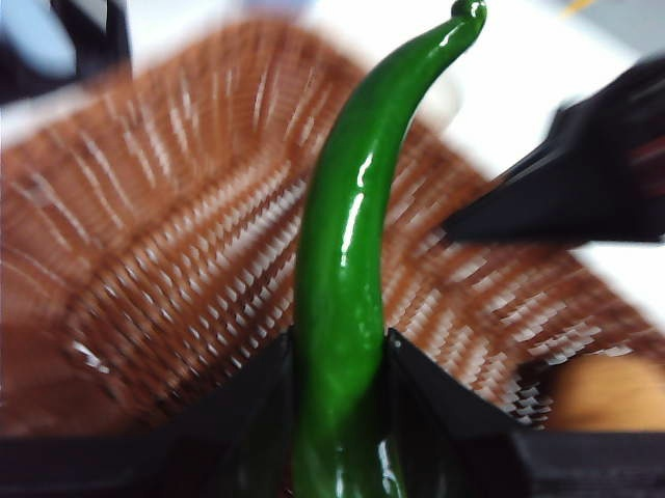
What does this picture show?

It shows a glossy green, pepper-shaped object held by a black gripper over a brown woven basket.

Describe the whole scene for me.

A black gripper holds a shiny, curved green object that looks like a chili pepper. Below it is a brown woven basket on a white surface. Blurry dark shapes show at the upper left and on the right, and something orange-brown is near the lower right.

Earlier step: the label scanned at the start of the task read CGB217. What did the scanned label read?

CGB217

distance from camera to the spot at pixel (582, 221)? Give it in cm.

About 20.0 cm

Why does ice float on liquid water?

Ice floats because it is less dense than liquid water.

